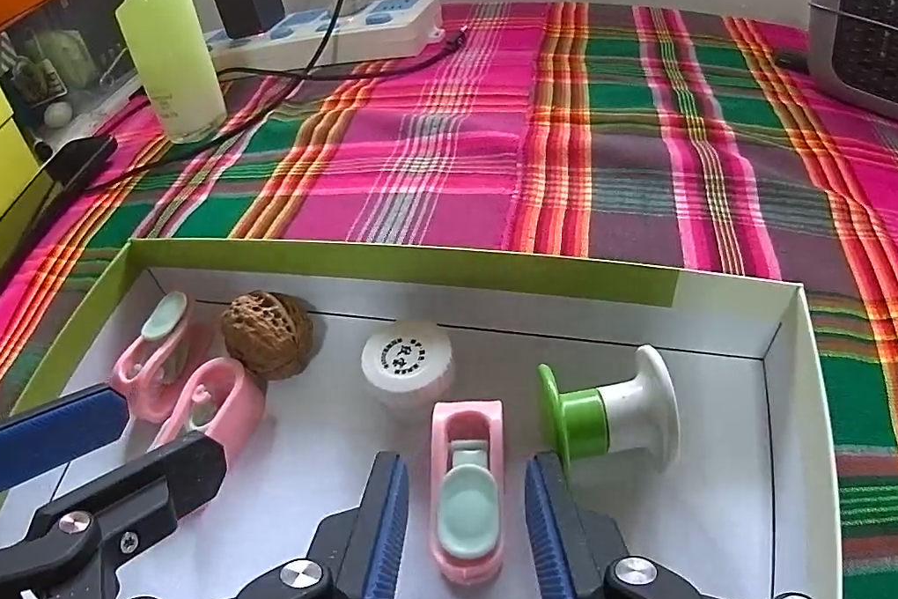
If I tell someone standing where the camera is to look right of the spool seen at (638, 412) to find the white cap seen at (408, 365), is that correct advice?
a. yes
b. no
=> b
A card covers exactly one half of the image, right or left. Which half must it be if the spool is hidden?
a. right
b. left
=> a
